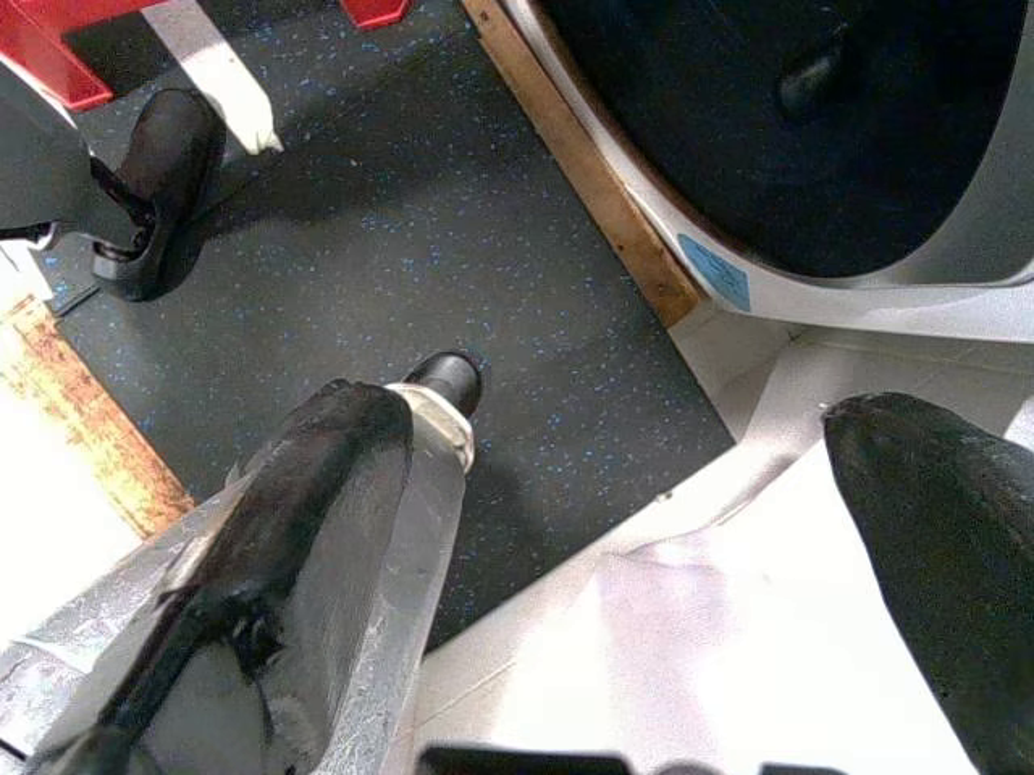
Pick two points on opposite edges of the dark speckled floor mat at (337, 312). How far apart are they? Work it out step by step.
Real size ≈ 47.7 cm
Endpoints: (149, 440), (556, 165)
Apparent size = √((556 - 149)² + (440 - 165)²) = 491 px
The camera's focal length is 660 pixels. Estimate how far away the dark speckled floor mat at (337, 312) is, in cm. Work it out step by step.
Distance = focal length · real size / apparent size = 660 · 47.7 / 491 = 64.1 cm
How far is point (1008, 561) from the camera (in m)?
0.067
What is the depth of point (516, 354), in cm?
64.1
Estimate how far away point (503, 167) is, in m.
0.613
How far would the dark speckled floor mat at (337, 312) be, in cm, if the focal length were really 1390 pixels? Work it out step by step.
Distance = focal length · real size / apparent size = 1390 · 47.7 / 491 = 135.0 cm
